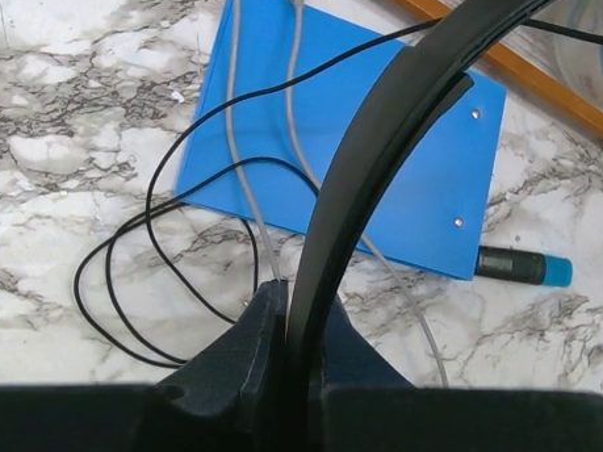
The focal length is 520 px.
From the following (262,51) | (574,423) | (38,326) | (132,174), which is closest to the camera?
(574,423)

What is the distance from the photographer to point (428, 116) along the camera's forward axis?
0.078 meters

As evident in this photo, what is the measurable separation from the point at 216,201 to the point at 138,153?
0.055 meters

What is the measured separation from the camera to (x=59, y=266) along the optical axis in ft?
0.987

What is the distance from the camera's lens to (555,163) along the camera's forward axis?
45.8cm

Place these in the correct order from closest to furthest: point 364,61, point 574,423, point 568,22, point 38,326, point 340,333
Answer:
point 574,423, point 340,333, point 38,326, point 364,61, point 568,22

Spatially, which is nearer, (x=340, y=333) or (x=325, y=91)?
(x=340, y=333)

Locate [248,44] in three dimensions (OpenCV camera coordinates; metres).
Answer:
(-0.035, -0.122, 0.349)

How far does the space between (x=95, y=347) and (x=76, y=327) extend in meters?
0.016

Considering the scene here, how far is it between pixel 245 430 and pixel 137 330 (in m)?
0.276

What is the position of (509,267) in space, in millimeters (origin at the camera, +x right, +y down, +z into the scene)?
(169, 34, 409)

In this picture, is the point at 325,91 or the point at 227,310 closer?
the point at 227,310

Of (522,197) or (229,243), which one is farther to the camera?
(522,197)

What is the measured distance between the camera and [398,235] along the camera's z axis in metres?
0.369

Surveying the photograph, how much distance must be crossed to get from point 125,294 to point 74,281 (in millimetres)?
30

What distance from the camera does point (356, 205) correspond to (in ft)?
0.266

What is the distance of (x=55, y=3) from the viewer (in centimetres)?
31.0

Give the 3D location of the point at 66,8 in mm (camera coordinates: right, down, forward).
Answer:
(-140, -130, 312)

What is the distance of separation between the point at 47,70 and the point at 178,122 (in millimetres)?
78

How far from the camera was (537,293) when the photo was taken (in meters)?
0.438

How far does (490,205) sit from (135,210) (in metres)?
0.281

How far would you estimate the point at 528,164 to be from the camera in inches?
17.53

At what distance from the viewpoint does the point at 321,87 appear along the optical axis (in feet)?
1.183
